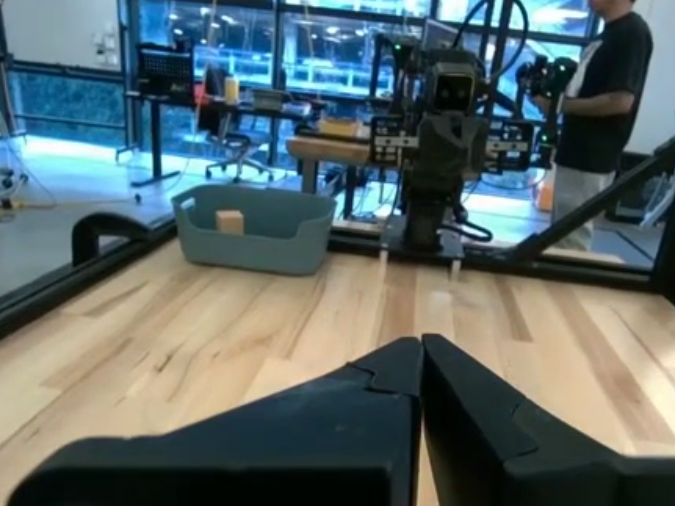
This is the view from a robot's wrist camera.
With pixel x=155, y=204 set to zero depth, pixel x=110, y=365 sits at -341 cm.
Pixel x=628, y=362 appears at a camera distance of 51 cm.
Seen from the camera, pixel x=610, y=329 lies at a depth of 58 cm.
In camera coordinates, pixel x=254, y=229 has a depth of 77 cm.
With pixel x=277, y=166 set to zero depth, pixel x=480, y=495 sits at -411 cm.
